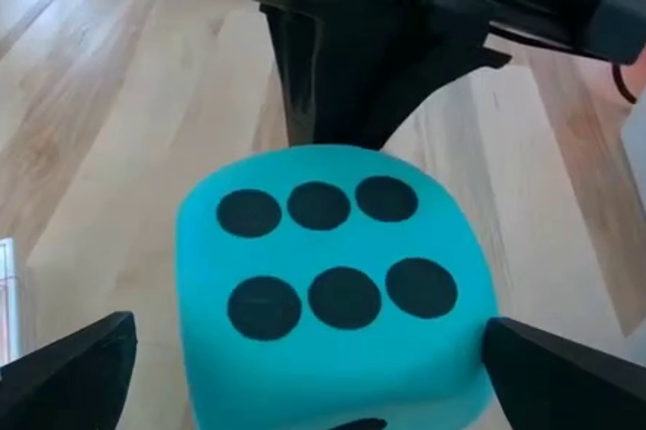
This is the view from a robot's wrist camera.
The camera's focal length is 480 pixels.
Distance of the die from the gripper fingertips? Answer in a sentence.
The gap between the jaw tips and the die is about 0.9 centimeters.
